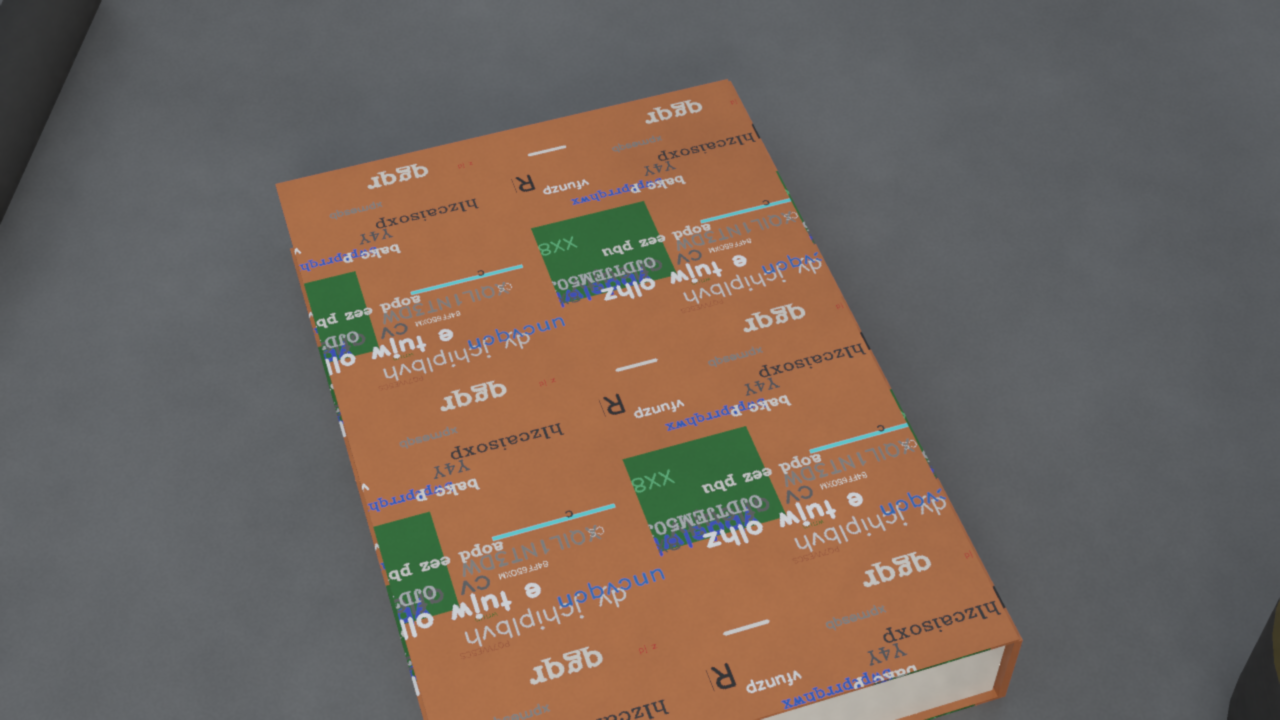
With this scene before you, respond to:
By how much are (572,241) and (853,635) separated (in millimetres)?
131

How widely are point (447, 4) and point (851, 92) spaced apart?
12.7 cm

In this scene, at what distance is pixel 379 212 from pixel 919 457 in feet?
0.502

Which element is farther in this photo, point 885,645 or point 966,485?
point 966,485

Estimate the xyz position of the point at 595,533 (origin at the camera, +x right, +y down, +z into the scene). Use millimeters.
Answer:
(-10, 39, 416)

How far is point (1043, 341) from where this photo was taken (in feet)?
1.588

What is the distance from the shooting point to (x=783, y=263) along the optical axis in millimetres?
466

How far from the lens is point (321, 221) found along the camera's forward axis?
0.476 meters

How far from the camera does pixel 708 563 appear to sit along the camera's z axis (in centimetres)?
41.1

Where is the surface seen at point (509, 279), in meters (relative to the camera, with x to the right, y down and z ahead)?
(-0.033, -0.020, 0.463)

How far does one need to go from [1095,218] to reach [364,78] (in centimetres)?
21.4

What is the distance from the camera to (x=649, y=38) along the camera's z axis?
0.558m

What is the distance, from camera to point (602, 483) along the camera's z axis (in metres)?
0.425

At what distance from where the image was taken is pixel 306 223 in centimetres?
47.6

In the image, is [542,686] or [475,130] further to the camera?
[475,130]

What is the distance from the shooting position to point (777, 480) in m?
0.425

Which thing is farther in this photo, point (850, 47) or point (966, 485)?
point (850, 47)

